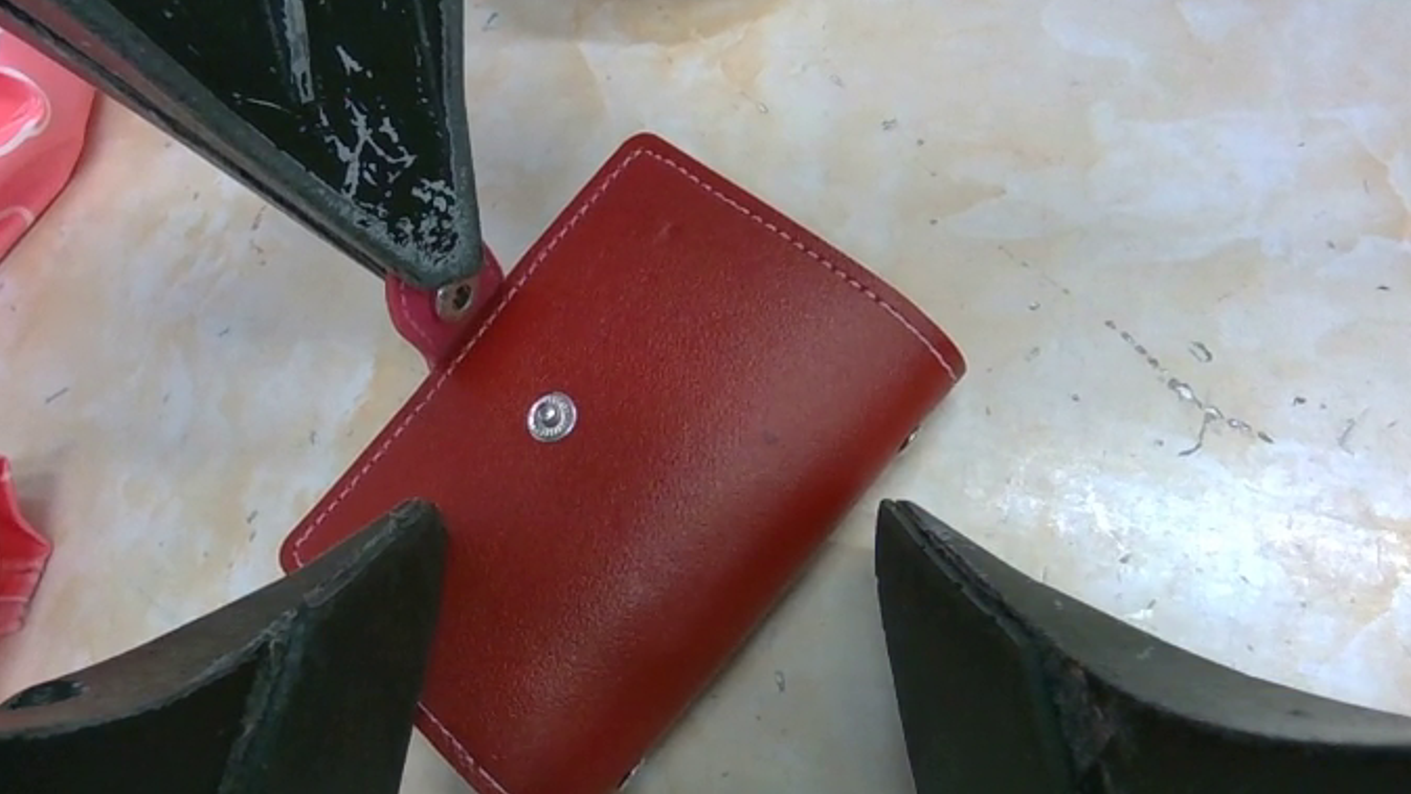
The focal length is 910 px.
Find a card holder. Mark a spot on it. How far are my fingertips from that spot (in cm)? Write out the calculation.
Where the fingertips would meet: at (655, 526), depth ≈ 14.9 cm
Card holder: at (687, 388), depth ≈ 15.0 cm
Forward = object depth - fingertip depth = 15.0 - 14.9 = 0.1 cm
Right of the fingertips ≈ 0.5 cm
Down from the fingertips ≈ -2.3 cm
Straight-line distance = √(forward² + right² + down²) = √(0.1² + 0.5² + (-2.3)²) = 2.4 cm
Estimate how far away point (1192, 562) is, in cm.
14.3
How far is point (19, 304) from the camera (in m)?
0.27
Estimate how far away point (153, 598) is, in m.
0.20
